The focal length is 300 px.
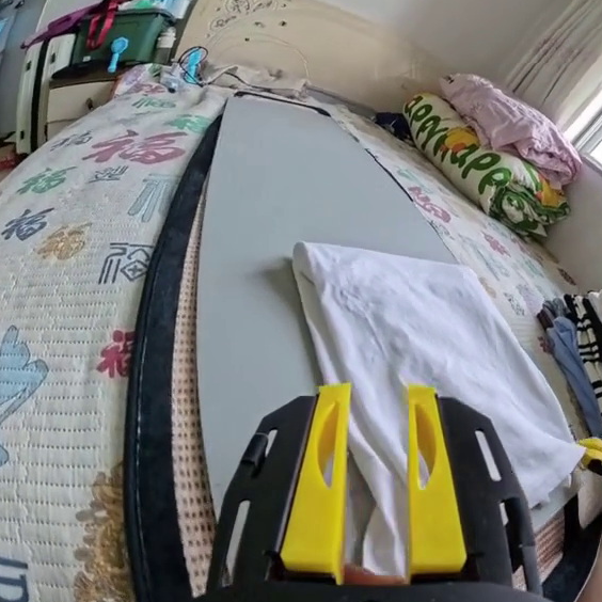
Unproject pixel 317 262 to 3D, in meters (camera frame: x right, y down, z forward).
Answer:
(0.025, -0.062, 0.487)

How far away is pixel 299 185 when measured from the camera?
2.744 ft

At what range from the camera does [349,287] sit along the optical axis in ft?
1.561

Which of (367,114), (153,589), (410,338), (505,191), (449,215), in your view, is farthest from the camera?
(367,114)

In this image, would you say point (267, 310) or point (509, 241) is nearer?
point (267, 310)

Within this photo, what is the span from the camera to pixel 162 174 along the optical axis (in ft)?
2.407

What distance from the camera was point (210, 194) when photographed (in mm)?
669

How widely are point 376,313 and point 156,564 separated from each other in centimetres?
43.1

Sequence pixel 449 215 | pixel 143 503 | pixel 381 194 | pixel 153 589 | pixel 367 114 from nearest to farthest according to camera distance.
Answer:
pixel 153 589
pixel 143 503
pixel 381 194
pixel 449 215
pixel 367 114

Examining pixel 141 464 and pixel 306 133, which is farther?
pixel 306 133

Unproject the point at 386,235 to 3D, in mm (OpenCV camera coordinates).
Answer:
(214, -176, 767)

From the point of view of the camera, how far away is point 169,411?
322mm

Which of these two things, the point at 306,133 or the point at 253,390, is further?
the point at 306,133

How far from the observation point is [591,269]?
1507 mm

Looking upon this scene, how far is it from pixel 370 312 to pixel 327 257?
4.56 inches

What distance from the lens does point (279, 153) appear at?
100.0 cm

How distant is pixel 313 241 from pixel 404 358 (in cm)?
32.0

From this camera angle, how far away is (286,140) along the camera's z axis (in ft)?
3.747

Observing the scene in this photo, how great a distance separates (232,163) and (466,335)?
746 mm

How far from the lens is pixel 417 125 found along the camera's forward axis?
223.0cm

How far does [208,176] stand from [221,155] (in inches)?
6.49

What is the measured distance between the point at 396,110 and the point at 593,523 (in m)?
3.287

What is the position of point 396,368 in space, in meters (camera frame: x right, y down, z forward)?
(0.134, 0.094, 0.405)
